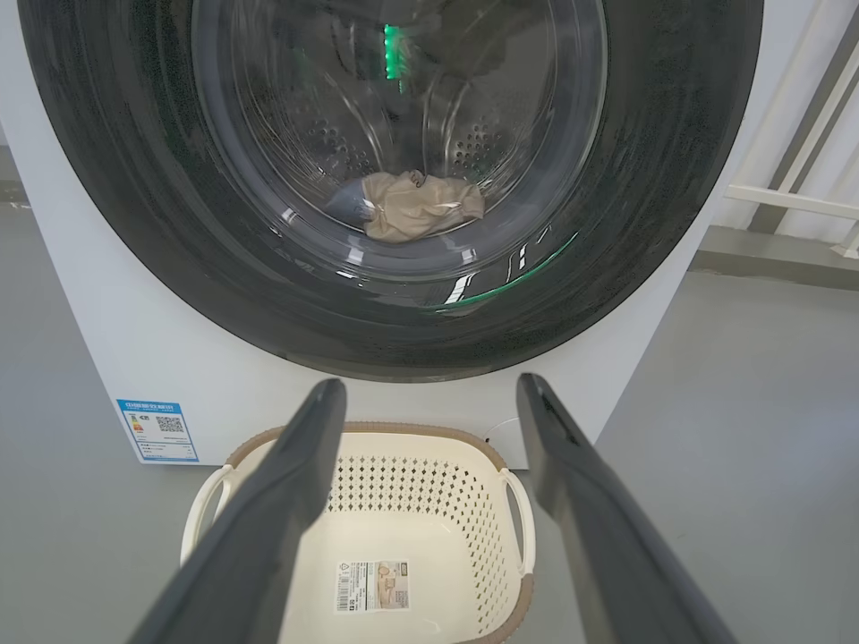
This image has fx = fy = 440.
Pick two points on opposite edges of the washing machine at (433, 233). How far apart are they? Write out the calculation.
True span ≈ 59.1 cm
Edge pixels: (42, 233), (701, 233)
Span in pixels = 701 - 42 = 659 px
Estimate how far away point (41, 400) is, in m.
0.600
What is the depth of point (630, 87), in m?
0.305
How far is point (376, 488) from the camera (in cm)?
53.0
